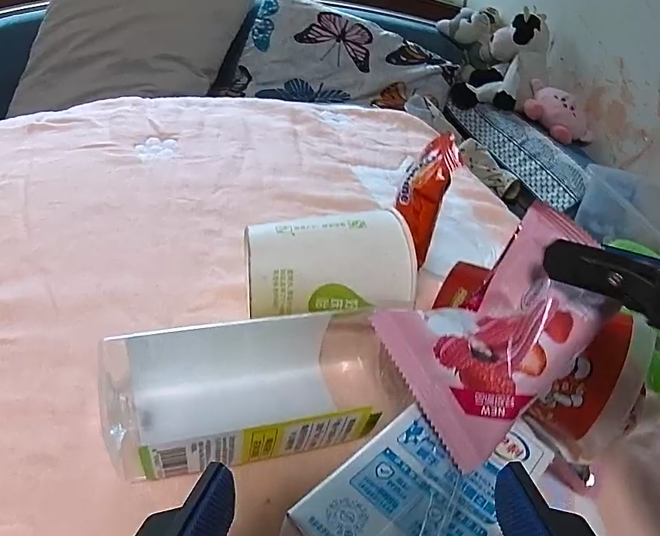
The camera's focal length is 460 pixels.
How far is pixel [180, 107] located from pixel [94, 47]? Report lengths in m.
Approx. 0.661 m.
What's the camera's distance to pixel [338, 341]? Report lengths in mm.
Approx. 257 mm.
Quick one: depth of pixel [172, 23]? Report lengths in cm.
Approx. 94.9 cm.
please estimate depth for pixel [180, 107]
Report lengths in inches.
Approx. 18.8 in.
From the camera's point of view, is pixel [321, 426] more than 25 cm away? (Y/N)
N.
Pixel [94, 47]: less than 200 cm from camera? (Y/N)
Y.
